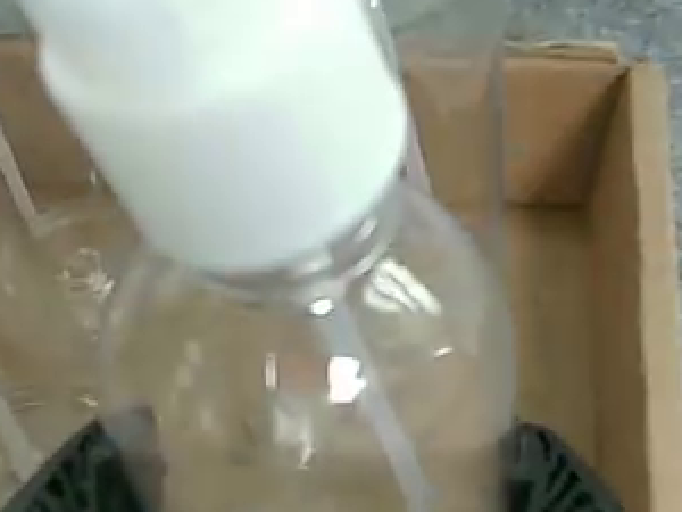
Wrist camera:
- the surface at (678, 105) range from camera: 228 millimetres
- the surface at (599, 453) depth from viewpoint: 170 millimetres
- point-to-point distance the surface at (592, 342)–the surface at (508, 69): 53 millimetres
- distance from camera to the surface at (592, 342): 190 millimetres
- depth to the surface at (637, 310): 152 millimetres
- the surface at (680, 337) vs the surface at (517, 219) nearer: the surface at (680, 337)
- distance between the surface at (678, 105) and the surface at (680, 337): 98 millimetres
